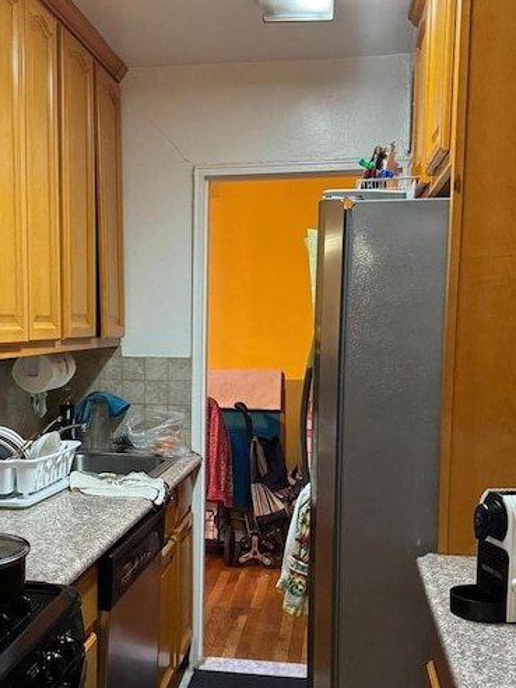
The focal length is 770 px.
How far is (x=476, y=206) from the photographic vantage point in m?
1.91

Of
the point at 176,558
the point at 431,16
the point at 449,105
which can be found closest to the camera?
the point at 449,105

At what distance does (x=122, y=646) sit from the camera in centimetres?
214

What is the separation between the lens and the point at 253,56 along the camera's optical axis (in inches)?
128

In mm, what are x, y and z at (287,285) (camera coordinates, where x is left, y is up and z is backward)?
(-194, 395, -5445)

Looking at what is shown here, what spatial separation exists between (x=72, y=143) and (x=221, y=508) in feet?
9.37

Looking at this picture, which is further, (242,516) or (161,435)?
(242,516)

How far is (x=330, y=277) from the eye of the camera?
2.03m

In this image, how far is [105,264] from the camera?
3137 millimetres

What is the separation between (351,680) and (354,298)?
3.26 ft

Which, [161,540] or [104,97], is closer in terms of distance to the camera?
[161,540]

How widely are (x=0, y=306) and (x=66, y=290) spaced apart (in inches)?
22.0

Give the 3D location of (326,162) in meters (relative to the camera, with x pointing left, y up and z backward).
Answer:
(-0.28, 0.75, -3.31)

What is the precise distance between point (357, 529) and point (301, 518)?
1.11 ft

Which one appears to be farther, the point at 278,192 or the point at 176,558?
the point at 278,192

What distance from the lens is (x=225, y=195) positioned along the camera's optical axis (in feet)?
17.9

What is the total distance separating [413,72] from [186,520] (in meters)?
2.01

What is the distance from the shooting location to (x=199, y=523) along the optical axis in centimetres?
340

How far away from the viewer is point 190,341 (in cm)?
341

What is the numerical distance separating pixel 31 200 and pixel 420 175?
1304 millimetres

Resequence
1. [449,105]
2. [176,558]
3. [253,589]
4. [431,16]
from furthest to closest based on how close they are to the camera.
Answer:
[253,589]
[176,558]
[431,16]
[449,105]

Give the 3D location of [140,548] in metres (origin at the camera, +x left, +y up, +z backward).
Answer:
(0.36, -0.63, -2.31)

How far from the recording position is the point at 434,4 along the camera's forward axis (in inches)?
94.8
